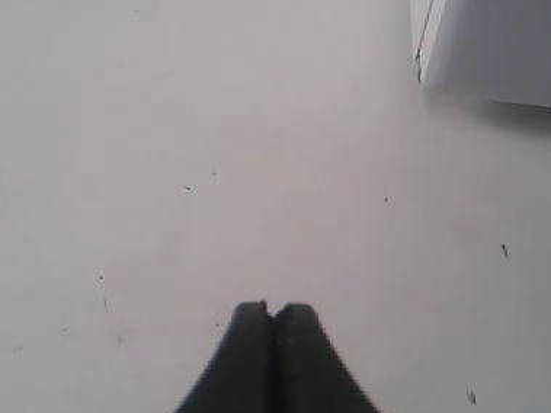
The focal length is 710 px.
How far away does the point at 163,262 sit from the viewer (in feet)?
0.95

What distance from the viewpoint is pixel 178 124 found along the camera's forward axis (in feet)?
1.16

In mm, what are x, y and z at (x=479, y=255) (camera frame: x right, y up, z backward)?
(87, -21, -311)

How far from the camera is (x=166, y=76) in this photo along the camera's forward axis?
38.1 centimetres

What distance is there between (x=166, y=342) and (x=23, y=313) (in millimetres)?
54

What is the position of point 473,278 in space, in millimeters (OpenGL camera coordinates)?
(82, -30, -300)

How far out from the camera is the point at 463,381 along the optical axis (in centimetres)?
26.5

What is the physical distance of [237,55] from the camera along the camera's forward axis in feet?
1.31

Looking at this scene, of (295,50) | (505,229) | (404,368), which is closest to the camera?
(404,368)

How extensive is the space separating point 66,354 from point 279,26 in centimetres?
24.7

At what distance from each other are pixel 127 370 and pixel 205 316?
36 millimetres

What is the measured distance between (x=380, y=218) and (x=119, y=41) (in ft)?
0.61

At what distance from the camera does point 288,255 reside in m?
0.30

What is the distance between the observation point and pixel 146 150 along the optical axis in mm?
337

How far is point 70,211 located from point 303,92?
0.469ft

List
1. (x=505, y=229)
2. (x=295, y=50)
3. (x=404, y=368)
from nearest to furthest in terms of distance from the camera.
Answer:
1. (x=404, y=368)
2. (x=505, y=229)
3. (x=295, y=50)

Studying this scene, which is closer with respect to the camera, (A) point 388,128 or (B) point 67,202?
(B) point 67,202

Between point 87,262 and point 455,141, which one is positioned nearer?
point 87,262

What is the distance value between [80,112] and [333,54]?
149mm

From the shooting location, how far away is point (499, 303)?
29.3 cm

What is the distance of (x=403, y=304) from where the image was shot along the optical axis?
0.943 ft

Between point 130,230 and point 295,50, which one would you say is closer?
point 130,230

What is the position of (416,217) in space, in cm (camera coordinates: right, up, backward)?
(6.3, -0.5, -32.3)
